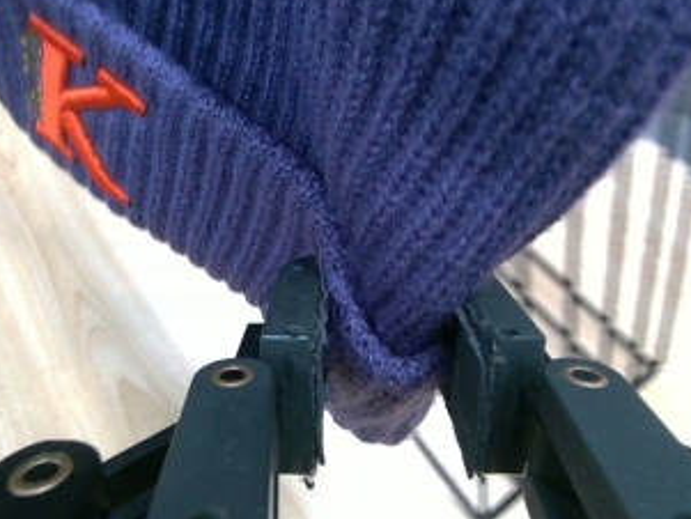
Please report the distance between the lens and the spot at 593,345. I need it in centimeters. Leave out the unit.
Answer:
32.6
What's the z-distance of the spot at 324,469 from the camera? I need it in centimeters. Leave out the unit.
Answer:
27.5
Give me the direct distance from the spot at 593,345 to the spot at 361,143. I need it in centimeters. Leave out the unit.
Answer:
31.0
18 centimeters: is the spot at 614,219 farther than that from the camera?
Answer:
Yep.
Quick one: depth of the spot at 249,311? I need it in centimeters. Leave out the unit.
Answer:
32.6
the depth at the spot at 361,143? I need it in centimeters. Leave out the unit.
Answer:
7.1
